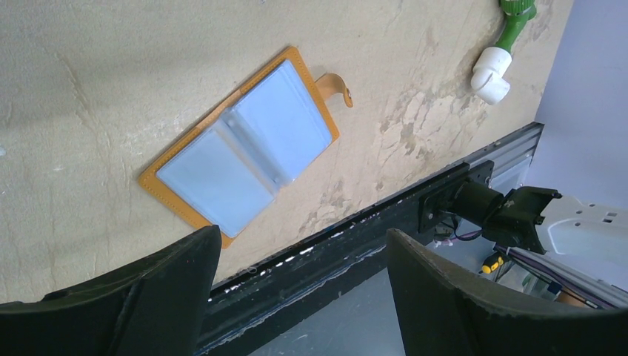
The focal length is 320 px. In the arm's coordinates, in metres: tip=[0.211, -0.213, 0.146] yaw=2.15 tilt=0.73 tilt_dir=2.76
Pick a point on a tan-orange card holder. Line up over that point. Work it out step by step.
Tan-orange card holder: pixel (330, 85)
Going straight down, the gripper lands at: (206, 152)
Error right in the picture ~ 0.124 m
Error up in the picture ~ 0.037 m
Picture right, in the arm's axes = (cos(yaw), sin(yaw)) = (cos(2.15), sin(2.15)) = (-0.547, 0.837)
Picture up, in the arm's axes = (-sin(yaw), cos(yaw)) = (-0.837, -0.547)
Move = error right * picture right + error up * picture up = 0.124 * (-0.547, 0.837) + 0.037 * (-0.837, -0.547) = (-0.099, 0.084) m
New position = tip + move = (0.211, -0.213) + (-0.099, 0.084) = (0.112, -0.129) m
Length of the move = sqrt((-0.099)**2 + 0.084**2) = 0.130 m
Lined up before the move (within 0.02 m)? 0.130 >= 0.02, so no
